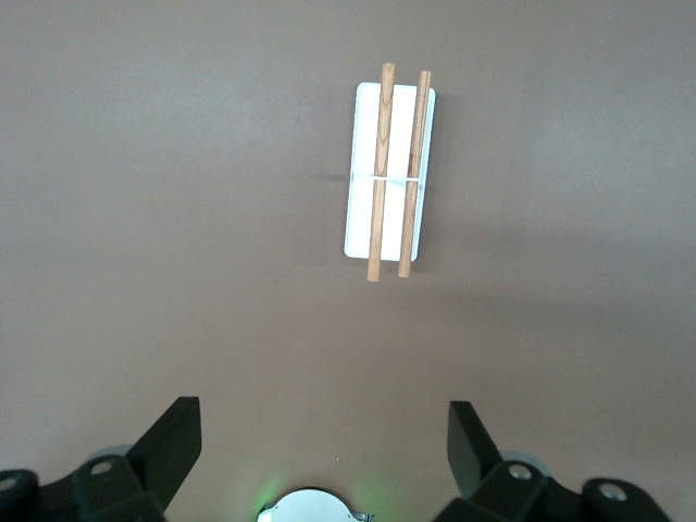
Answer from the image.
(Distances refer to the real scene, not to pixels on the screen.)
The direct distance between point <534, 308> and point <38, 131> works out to 76.7 centimeters.
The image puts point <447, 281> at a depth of 62.8 centimeters.
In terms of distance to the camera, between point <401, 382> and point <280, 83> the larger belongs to point <401, 382>.
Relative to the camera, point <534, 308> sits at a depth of 63.2 centimeters.
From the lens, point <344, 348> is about 65.6 centimeters away.
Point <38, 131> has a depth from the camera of 59.6 centimeters.
